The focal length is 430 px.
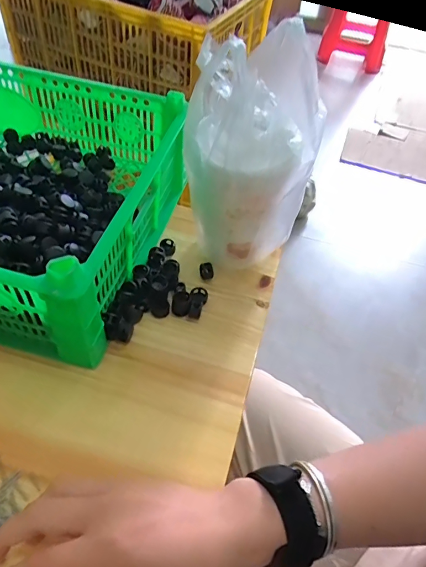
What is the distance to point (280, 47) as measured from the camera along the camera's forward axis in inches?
13.98

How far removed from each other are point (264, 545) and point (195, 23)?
4.630 ft

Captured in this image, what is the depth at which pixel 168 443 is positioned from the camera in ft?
1.07

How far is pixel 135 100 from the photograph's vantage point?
51.3 centimetres

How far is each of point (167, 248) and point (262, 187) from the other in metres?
0.16

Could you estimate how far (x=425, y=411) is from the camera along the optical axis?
1627 millimetres

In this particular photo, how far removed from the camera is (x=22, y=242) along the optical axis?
373 millimetres

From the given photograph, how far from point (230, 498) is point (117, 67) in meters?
1.49

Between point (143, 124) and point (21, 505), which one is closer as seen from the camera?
point (21, 505)

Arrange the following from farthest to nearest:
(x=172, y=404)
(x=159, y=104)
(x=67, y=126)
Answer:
(x=67, y=126) → (x=159, y=104) → (x=172, y=404)

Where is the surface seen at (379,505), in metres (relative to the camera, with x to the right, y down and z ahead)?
(0.118, 0.158, 0.301)

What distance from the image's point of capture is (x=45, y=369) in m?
0.36

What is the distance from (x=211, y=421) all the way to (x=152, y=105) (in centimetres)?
37.5

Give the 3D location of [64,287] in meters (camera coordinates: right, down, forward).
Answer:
(-0.101, 0.003, 0.290)

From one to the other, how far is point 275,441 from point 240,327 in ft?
0.78

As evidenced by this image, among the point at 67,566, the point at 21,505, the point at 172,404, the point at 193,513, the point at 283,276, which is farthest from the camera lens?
the point at 283,276

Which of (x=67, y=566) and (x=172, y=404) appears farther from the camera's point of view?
(x=172, y=404)

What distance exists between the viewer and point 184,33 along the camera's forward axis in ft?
4.22

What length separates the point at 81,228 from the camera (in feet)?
1.33

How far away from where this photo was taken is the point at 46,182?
0.46 metres

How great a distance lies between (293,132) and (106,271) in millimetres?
204

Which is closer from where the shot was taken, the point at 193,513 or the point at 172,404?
the point at 193,513

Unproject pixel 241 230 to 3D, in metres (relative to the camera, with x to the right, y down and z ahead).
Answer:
(0.027, -0.051, 0.407)
